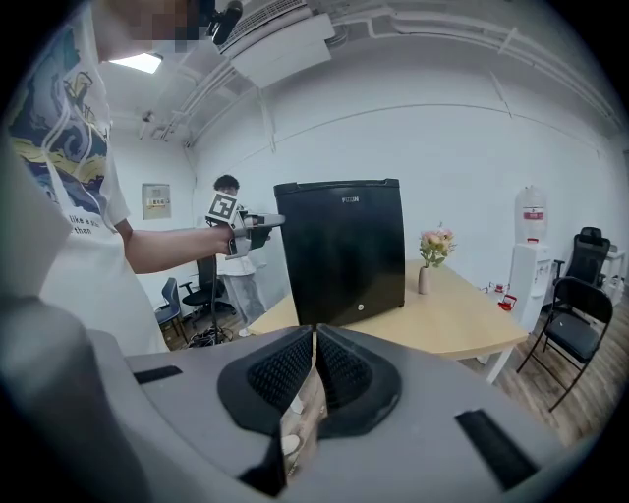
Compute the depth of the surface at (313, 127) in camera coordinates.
~124.3 centimetres

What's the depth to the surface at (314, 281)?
~43.7 centimetres

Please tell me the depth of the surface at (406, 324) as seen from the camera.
~42.6 centimetres

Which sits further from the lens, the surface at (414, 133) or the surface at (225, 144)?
the surface at (225, 144)

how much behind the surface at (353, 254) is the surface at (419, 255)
~64.7 centimetres

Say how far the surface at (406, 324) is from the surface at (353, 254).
~30.4 centimetres

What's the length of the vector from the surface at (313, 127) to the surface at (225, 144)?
~138.4 centimetres

